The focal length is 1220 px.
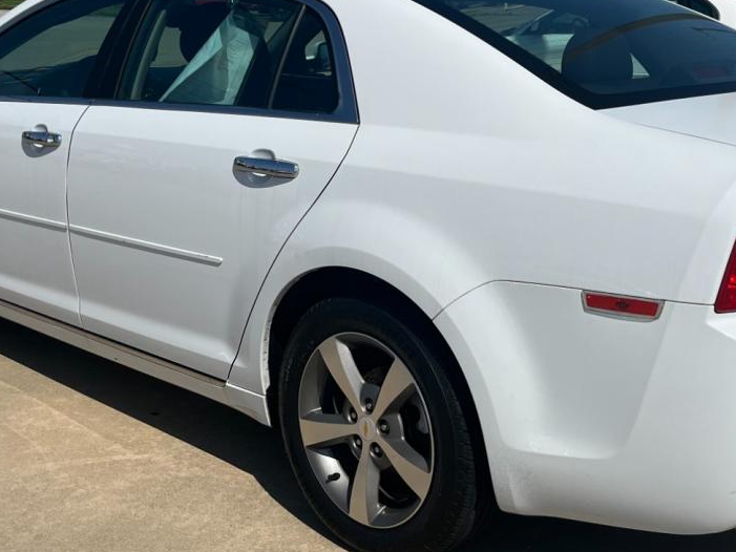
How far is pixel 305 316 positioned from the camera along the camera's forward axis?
337 centimetres

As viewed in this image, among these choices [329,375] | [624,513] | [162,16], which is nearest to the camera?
[624,513]

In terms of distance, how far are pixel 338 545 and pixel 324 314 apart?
71cm

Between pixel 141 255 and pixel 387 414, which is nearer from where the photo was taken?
pixel 387 414

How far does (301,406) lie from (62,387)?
1.64 meters

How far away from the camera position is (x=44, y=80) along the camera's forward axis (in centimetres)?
449

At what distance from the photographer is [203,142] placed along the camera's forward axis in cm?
364

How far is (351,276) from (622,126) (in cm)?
85

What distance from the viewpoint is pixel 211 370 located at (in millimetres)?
3745

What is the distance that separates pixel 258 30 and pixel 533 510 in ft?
5.55

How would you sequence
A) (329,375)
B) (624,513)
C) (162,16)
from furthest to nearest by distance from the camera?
1. (162,16)
2. (329,375)
3. (624,513)

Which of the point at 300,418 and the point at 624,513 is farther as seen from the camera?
the point at 300,418

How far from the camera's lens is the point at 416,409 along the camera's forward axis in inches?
126

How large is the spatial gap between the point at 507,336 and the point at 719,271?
1.77ft

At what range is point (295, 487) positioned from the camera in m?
3.90

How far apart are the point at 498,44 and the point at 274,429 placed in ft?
4.76

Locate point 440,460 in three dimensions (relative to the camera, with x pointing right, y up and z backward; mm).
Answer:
(183, -465, -3068)

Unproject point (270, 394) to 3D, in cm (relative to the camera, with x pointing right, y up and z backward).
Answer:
(-29, -35, -361)

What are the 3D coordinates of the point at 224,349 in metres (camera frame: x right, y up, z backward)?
(-0.43, -0.22, -3.68)

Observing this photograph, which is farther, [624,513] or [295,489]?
[295,489]

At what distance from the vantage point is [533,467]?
2.89m

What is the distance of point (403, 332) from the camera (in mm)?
3064

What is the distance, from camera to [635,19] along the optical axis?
3777mm
